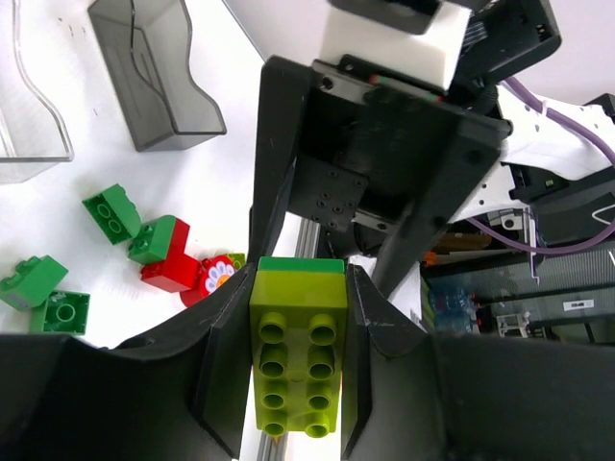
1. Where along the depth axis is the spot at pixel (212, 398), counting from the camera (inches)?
3.3 in.
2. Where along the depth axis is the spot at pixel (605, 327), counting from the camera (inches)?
173.7 in.
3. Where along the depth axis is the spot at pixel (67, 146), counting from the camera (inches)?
10.9 in.
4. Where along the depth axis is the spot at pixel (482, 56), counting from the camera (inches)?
7.9 in.
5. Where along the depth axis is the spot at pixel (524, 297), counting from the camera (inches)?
172.4 in.
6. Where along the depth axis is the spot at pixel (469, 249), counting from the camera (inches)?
171.3 in.
